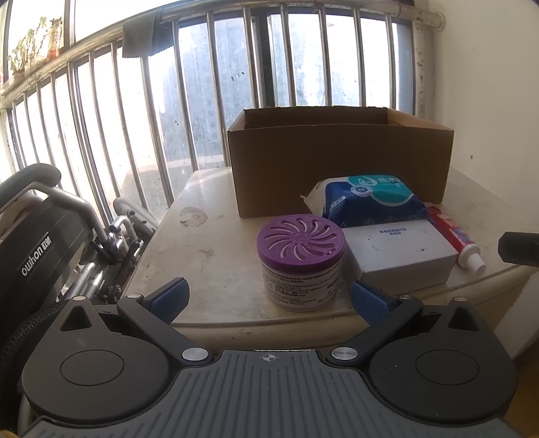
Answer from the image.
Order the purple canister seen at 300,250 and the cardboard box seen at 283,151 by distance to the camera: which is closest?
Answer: purple canister
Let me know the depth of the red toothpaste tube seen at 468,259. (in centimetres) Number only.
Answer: 21.8
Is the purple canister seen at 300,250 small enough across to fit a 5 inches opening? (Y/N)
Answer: Y
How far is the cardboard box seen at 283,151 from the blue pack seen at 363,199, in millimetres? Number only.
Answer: 127
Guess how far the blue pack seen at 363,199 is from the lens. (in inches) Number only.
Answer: 10.4
